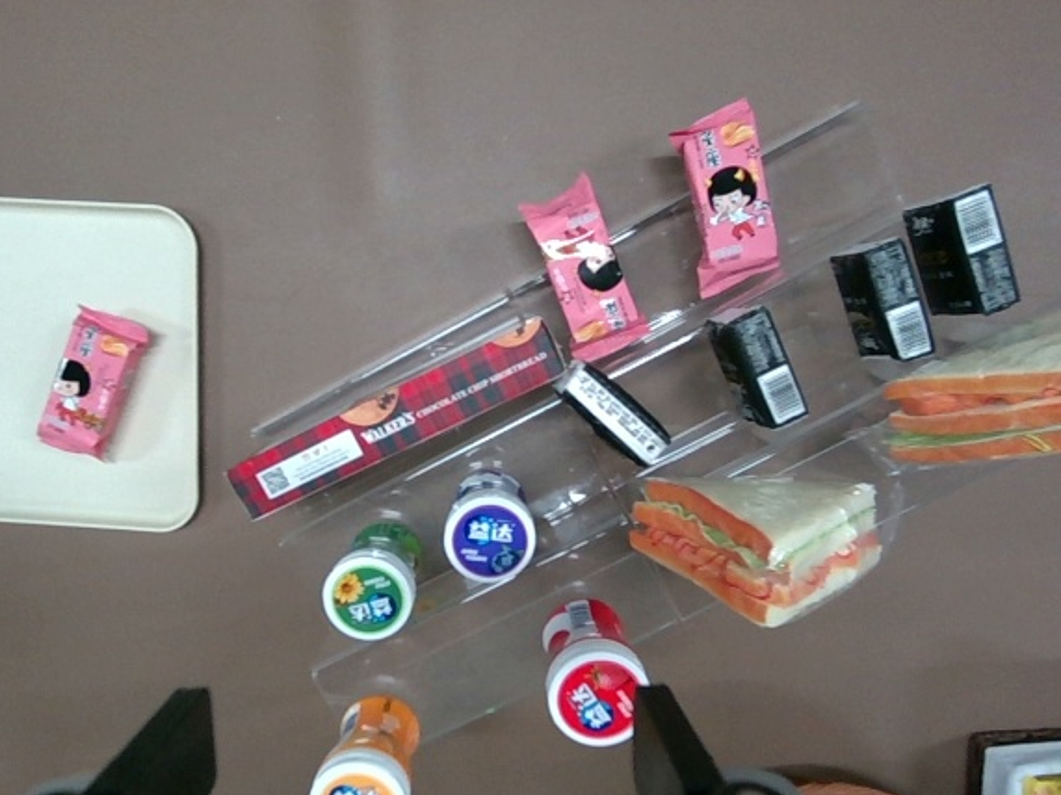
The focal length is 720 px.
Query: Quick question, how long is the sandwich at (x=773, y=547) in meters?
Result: The physical length of the sandwich at (x=773, y=547) comes to roughly 0.147 metres.
